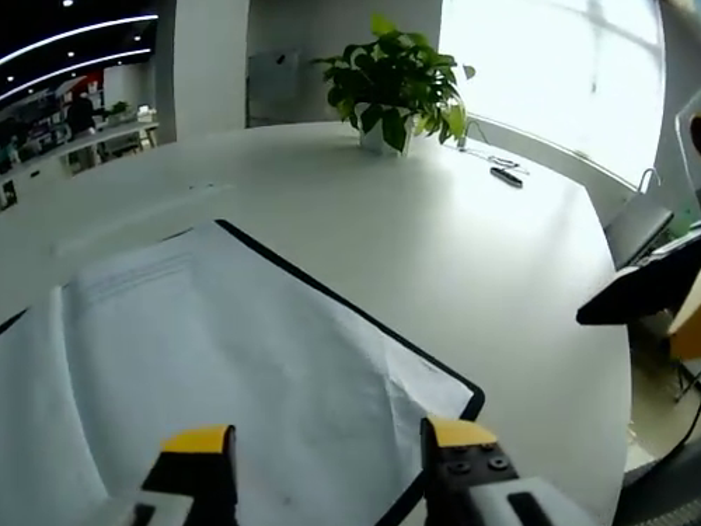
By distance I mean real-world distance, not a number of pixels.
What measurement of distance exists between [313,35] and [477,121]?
184.5 cm

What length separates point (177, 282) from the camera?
8.12 inches

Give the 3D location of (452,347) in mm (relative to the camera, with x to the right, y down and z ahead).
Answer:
(73, 58, 196)

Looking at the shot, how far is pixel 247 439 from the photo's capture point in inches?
4.53

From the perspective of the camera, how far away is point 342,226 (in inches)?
13.09

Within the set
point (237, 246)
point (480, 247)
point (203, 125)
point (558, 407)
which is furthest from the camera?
point (203, 125)

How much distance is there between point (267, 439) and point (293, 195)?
0.34 metres

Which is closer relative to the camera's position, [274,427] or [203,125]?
[274,427]

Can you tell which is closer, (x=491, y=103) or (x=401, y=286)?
(x=401, y=286)

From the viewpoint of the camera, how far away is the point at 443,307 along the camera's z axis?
23.2cm

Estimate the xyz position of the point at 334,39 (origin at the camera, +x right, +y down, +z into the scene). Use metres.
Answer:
(-0.100, -2.152, 2.244)

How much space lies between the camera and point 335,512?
9.2 cm

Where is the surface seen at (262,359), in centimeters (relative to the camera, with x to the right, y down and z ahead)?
(-5.0, 5.5, 15.8)

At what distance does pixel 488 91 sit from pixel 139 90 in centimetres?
651.3

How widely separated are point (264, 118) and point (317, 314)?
137.83 inches

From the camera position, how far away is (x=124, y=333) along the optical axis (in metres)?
0.15

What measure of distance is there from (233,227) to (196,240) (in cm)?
4.7

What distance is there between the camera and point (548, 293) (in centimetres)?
27.1

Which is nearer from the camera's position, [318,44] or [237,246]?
[237,246]

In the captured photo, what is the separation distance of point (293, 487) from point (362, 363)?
0.08m

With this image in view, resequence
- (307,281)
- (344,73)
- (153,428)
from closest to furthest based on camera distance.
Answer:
1. (153,428)
2. (307,281)
3. (344,73)

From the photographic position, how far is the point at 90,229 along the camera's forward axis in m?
0.29

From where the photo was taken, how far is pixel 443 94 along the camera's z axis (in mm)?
605
